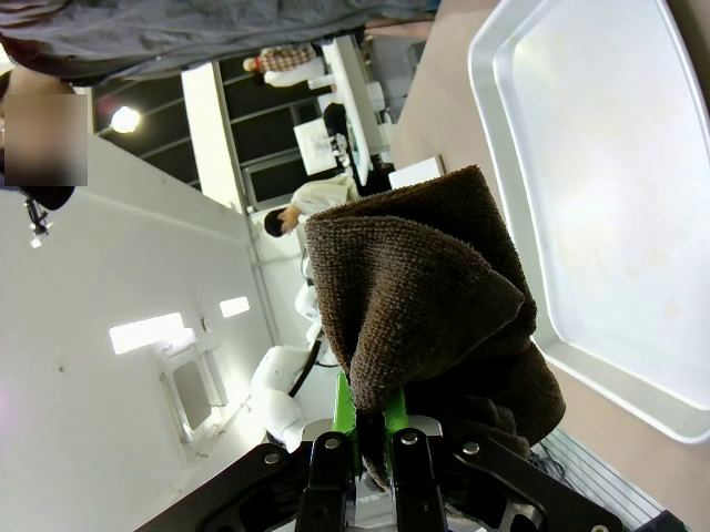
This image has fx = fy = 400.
| excess range of pixel <236, 340> relative to the cloth seen at <427, 321> | 4524 millimetres |
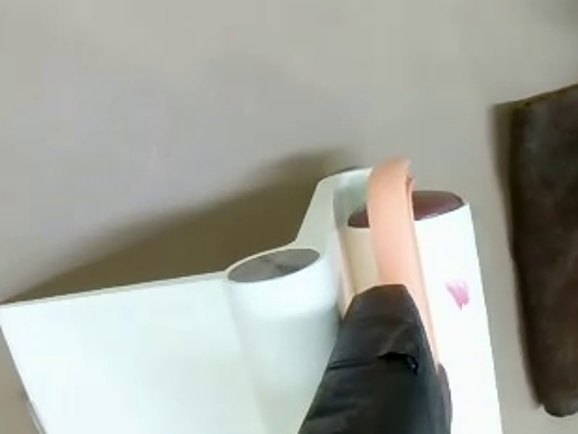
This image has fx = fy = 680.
| excess range of pixel <81, 259> relative to pixel <296, 376> | 57 millimetres |
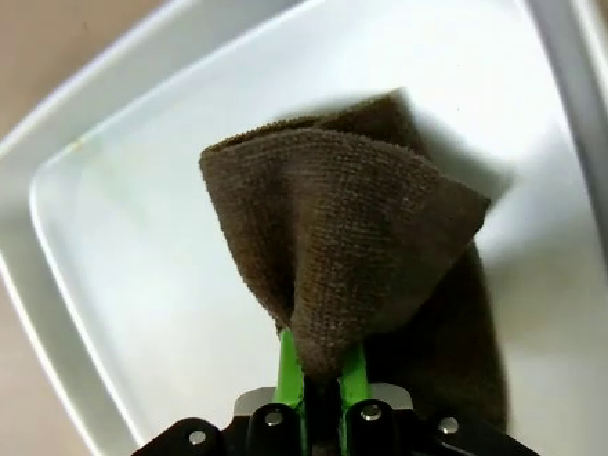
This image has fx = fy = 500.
| excess range of pixel <166, 253> relative to pixel <300, 401> | 114 millimetres |
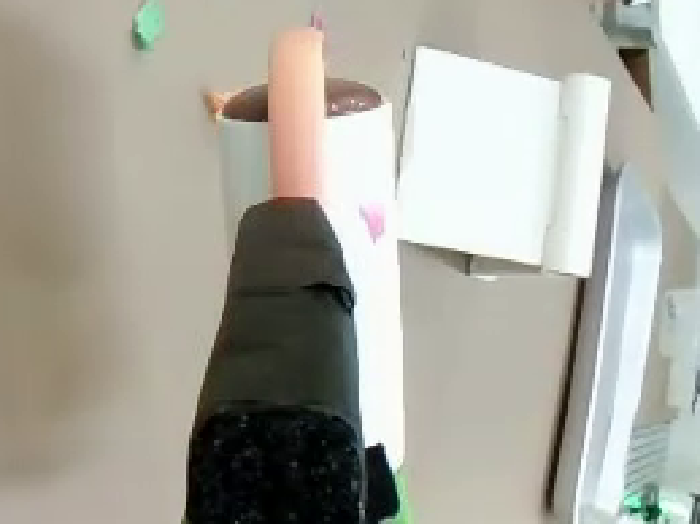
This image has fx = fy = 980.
| excess range of pixel <455, 368> relative to the scraps seen at <152, 25> | 295 millimetres |
